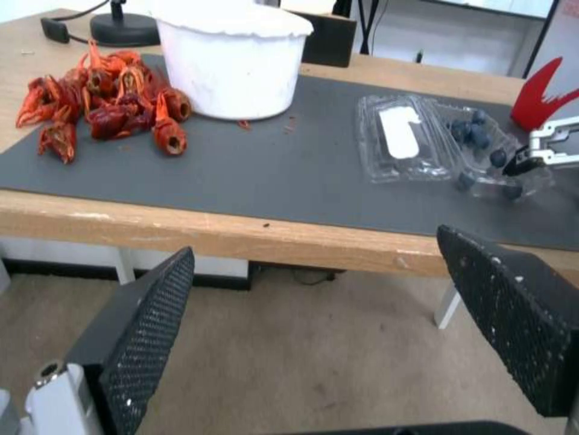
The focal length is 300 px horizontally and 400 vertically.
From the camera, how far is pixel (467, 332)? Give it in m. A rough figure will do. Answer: Pixel (467, 332) sits about 1.26 meters away.
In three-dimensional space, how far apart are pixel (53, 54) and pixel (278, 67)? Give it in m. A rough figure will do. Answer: Around 0.44 meters.
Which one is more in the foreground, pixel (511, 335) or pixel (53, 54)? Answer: Pixel (511, 335) sits closer.
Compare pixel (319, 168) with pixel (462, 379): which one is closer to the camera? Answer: Pixel (319, 168) is nearer.
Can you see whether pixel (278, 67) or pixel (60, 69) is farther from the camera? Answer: The more distant is pixel (60, 69).
